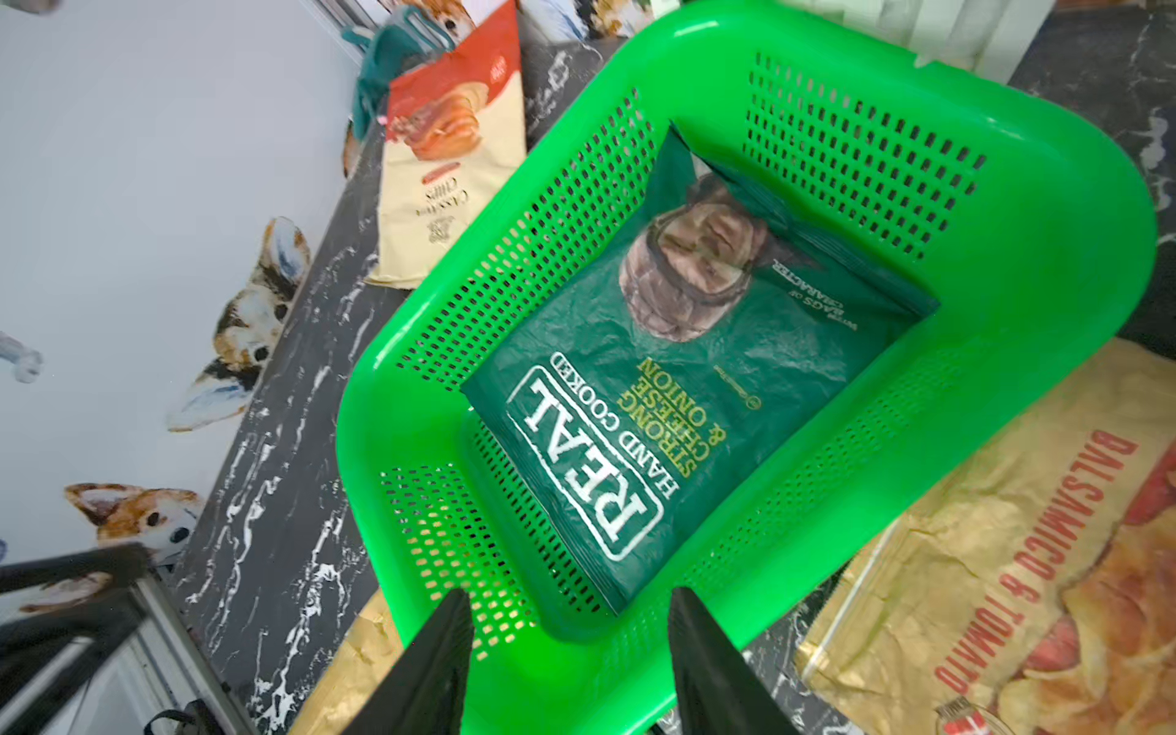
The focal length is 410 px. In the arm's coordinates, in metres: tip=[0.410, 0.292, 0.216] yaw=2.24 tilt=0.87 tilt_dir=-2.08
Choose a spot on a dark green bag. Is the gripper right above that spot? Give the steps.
Dark green bag: at (724, 317)
Spot straight below the gripper: (692, 555)
Gap right in the image ≈ 0.032 m
Gap up in the image ≈ 0.138 m
Image right, in the arm's axes = (cos(yaw), sin(yaw)) = (cos(2.24), sin(2.24)) = (-0.620, 0.784)
Image up, in the arm's axes = (-sin(yaw), cos(yaw)) = (-0.784, -0.620)
Move = gap right × image right + gap up × image up = 0.032 × (-0.620, 0.784) + 0.138 × (-0.784, -0.620) = (-0.128, -0.060) m
Goal = tip + move = (0.410, 0.292) + (-0.128, -0.060) = (0.282, 0.232) m
Distance to move = √((-0.128)² + (-0.060)²) = 0.141 m
Lined up (within 0.02 m)? 0.141 ≥ 0.02, so no
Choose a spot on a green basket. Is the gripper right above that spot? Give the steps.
Green basket: at (945, 169)
Spot straight below the gripper: (692, 555)
Gap right in the image ≈ 0.142 m
Gap up in the image ≈ 0.171 m
Image right, in the arm's axes = (cos(yaw), sin(yaw)) = (cos(2.24), sin(2.24)) = (-0.620, 0.784)
Image up, in the arm's axes = (-sin(yaw), cos(yaw)) = (-0.784, -0.620)
Move = gap right × image right + gap up × image up = 0.142 × (-0.620, 0.784) + 0.171 × (-0.784, -0.620) = (-0.222, 0.005) m
Goal = tip + move = (0.410, 0.292) + (-0.222, 0.005) = (0.188, 0.297) m
Distance to move = √((-0.222)² + 0.005²) = 0.222 m
Lined up (within 0.02 m)? 0.222 ≥ 0.02, so no
